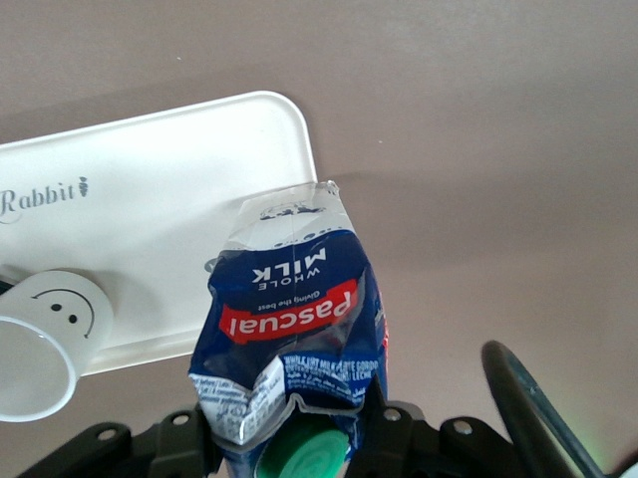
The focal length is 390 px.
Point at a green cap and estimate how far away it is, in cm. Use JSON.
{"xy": [304, 450], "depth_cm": 11.1}
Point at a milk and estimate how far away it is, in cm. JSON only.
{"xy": [295, 319], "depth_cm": 12.5}
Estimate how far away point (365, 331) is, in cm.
12.1
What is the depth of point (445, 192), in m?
0.355
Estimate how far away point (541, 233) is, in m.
0.378
